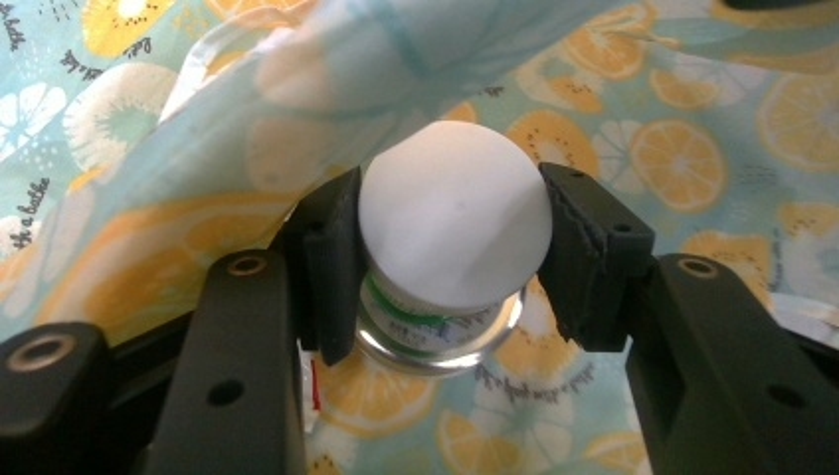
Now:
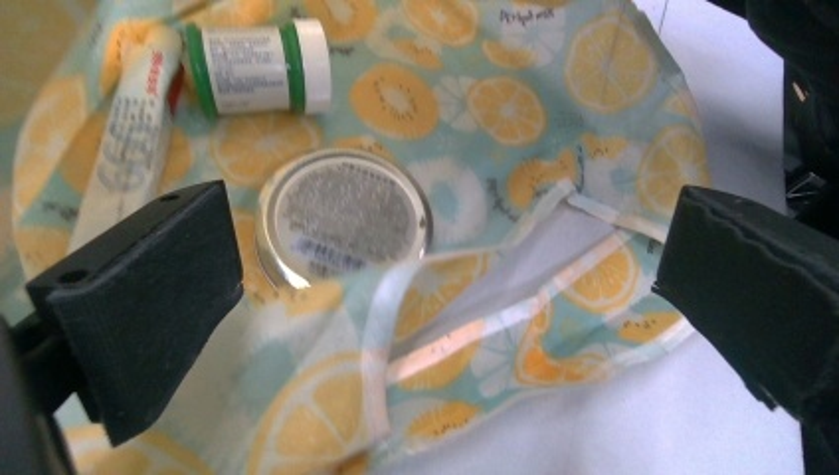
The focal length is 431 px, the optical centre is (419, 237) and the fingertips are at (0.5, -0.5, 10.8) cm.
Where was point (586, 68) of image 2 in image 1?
[794, 113]
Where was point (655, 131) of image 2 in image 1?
out of view
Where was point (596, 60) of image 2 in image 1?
[812, 106]
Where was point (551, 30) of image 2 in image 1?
[746, 64]
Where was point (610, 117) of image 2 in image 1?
[818, 178]
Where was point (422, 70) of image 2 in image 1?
[581, 115]
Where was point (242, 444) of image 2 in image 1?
out of view
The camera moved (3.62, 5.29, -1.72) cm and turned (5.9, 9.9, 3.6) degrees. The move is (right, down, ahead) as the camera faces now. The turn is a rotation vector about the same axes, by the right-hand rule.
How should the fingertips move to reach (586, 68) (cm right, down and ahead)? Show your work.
Match in image 1: (794, 113)
Lens distortion: small
Without the rotation = (794, 113) rotated by (-5.9, -9.9, -3.6) degrees = (667, 154)
Parallax in y = 154 - 68 = 86 px
Pixels from centre = 154 - 237 = -83 px
Depth = (focal length · move down - pixels from centre · move ahead) / parallax = (431 · 5.29 - (-83) · (-1.72)) / 86 = (2279.99 - 142.76) / 86 = 2137.23 / 86 = 24.9 cm
Right of the camera = (x - centre x) · depth / focal length = (586 - 419) · 24.9 / 431 = 9.6 cm
Down from the camera = (y - centre y) · depth / focal length = (68 - 237) · 24.9 / 431 = -9.8 cm
From the fingertips = (right, down, depth) - fingertips = (9.6, -9.8, 24.9) - (0.5, -0.5, 10.8) = (9.1, -9.3, 14.1) cm
Between the fingers? no
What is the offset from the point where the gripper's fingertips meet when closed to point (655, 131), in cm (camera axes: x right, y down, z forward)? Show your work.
Match in image 1: out of view, so can't triangulate
Estimated depth ≈ 23.1 cm
Right of the camera ≈ 12.8 cm
Down from the camera ≈ -5.7 cm
From the fingertips = (right, down, depth) - fingertips = (12.8, -5.7, 23.1) - (0.5, -0.5, 10.8) = (12.3, -5.2, 12.3) cm
Between the fingers? no
